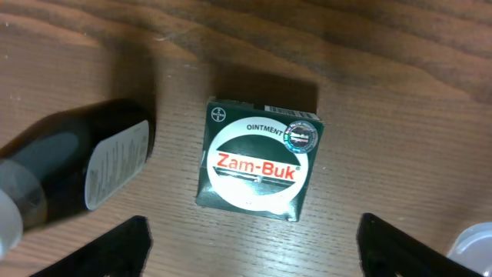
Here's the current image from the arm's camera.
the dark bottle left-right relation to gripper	Left
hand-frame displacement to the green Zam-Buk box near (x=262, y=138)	Right 9 mm; up 14 mm; forward 49 mm
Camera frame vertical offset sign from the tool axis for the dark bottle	Up
